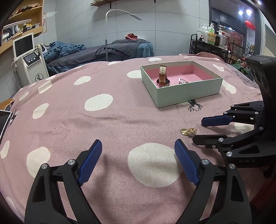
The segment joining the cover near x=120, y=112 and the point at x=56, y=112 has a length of 7 inches.
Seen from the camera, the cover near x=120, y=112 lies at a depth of 8 inches.
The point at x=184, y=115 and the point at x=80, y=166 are 8 inches apart.
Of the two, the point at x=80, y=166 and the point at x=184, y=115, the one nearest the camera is the point at x=80, y=166.
